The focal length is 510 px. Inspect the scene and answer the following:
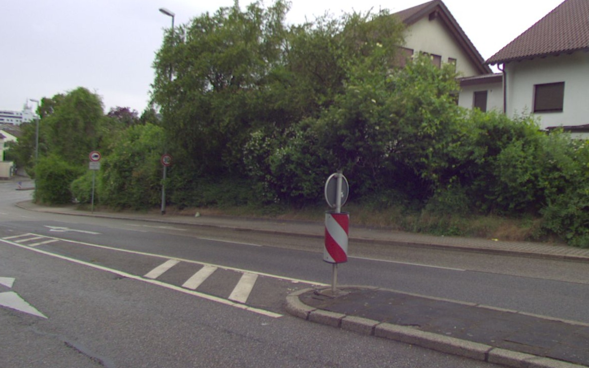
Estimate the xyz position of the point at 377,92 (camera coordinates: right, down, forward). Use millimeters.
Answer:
(2903, -3109, 17402)

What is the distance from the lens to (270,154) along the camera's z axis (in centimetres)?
2040

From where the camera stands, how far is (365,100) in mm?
17110

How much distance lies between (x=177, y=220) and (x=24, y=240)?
10.1 m

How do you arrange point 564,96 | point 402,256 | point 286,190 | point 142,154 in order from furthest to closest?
point 142,154
point 564,96
point 286,190
point 402,256

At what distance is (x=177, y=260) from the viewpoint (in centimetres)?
1073

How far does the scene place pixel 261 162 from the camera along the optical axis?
68.9 ft

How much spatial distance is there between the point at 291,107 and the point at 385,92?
12.4 feet

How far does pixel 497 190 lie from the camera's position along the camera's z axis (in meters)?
14.5

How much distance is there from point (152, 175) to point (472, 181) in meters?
17.5

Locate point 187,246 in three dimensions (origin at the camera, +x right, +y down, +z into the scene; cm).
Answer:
(-276, 158, 1353)

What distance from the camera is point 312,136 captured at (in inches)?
742

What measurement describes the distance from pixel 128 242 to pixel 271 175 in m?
8.22

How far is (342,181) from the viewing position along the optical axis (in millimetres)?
18590

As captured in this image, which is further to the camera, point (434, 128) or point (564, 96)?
point (564, 96)

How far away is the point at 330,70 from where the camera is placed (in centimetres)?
1937

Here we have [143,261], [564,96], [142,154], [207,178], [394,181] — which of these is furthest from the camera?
[142,154]

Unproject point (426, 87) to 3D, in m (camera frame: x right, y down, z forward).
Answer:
(4.20, -3.00, 15.77)

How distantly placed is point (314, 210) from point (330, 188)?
1.35 meters

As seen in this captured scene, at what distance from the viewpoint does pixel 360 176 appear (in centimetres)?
1811

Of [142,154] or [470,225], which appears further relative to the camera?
[142,154]

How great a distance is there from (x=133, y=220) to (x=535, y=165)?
18998mm
